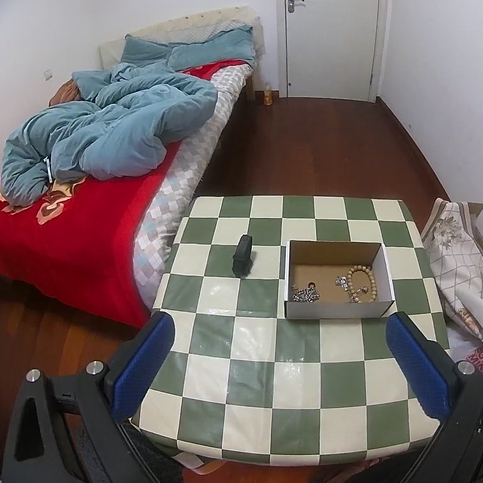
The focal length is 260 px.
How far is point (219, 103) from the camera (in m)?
1.069
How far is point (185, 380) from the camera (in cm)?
36.5
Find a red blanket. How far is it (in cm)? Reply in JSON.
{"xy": [60, 234], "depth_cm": 51.2}
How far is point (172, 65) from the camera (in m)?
1.554
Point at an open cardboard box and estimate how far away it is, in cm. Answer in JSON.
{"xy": [338, 309], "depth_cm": 40.2}
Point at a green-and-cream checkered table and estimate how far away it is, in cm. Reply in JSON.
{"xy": [269, 410], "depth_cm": 33.7}
